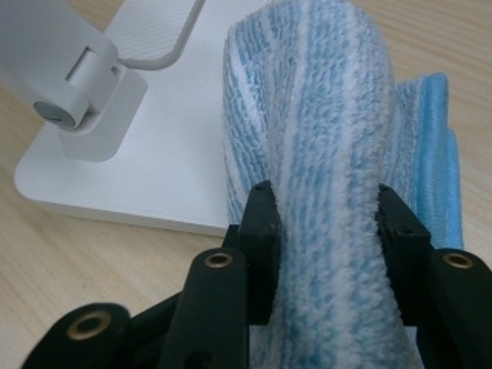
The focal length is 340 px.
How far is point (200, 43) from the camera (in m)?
0.17
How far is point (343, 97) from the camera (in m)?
0.08
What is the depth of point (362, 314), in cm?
6.4
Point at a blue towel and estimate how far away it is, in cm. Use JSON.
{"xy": [334, 131], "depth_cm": 7.9}
